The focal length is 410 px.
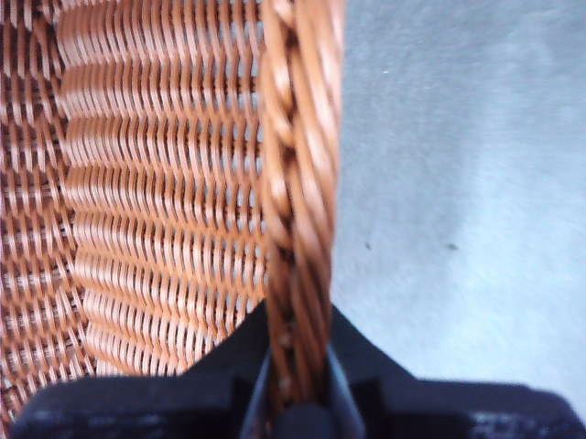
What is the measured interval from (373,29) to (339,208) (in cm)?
11.4

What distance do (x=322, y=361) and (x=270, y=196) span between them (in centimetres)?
3.7

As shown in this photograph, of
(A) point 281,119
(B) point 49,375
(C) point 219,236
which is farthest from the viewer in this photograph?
(B) point 49,375

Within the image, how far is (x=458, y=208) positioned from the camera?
262 millimetres

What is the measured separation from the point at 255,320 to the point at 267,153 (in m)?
0.04

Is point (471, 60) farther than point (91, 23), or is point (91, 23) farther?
point (471, 60)

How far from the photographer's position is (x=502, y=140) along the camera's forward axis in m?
0.25

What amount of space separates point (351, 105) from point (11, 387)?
25.4cm

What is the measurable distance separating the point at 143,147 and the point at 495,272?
22.0cm

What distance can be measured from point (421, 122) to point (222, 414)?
24.0 cm

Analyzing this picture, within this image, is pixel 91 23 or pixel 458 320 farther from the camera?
pixel 458 320

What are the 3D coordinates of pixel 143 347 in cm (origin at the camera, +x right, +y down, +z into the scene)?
(-8.0, 6.6, 21.1)

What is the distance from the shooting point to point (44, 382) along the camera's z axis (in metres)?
0.23

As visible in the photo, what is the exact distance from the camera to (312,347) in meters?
0.09

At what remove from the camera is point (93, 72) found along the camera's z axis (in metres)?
0.21

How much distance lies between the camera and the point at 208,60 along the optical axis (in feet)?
0.57

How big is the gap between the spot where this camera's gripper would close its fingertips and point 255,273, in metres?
0.05

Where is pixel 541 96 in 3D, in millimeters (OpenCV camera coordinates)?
(143, -72, 246)

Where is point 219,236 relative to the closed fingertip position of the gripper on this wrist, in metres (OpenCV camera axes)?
(-0.036, -0.018, 0.050)

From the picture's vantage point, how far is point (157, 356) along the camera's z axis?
20.6cm

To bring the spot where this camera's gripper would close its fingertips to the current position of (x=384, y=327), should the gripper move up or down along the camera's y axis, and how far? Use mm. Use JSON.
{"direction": "down", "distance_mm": 49}

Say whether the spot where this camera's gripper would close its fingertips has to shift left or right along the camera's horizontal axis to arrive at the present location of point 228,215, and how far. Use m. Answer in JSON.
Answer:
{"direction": "left", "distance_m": 0.031}

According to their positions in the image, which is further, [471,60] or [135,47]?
[471,60]

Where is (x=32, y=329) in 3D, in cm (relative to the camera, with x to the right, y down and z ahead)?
(-14.7, 6.1, 22.7)

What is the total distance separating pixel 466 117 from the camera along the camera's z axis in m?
0.26

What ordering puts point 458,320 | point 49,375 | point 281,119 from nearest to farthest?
point 281,119 < point 49,375 < point 458,320

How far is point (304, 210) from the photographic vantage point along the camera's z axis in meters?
0.09
